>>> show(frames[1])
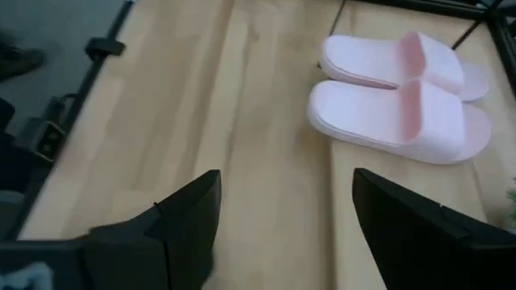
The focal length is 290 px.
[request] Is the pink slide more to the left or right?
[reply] Right
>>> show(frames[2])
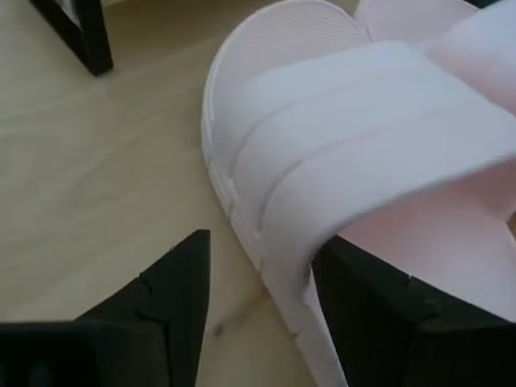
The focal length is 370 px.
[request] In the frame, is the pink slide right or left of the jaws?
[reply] Right
